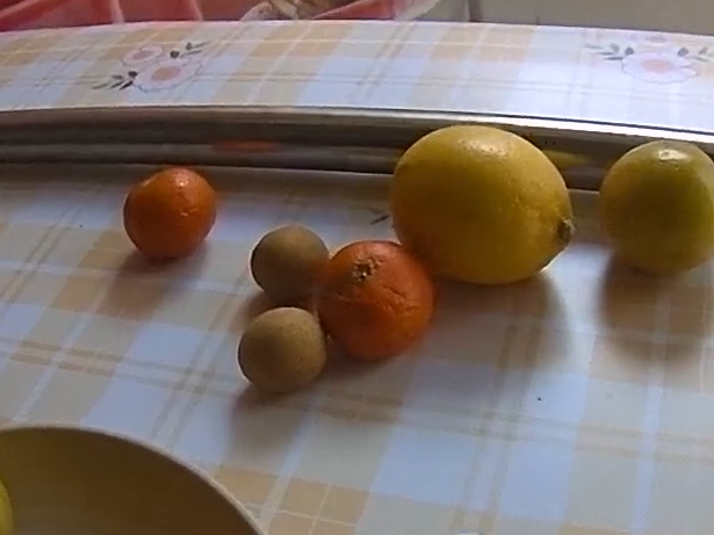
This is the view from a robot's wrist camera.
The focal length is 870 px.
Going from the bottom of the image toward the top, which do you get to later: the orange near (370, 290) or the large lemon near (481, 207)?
the large lemon
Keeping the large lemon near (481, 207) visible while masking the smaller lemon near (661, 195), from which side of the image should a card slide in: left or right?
right
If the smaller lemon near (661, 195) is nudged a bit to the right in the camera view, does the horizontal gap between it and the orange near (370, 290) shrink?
no
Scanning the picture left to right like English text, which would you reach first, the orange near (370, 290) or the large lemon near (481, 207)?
the orange
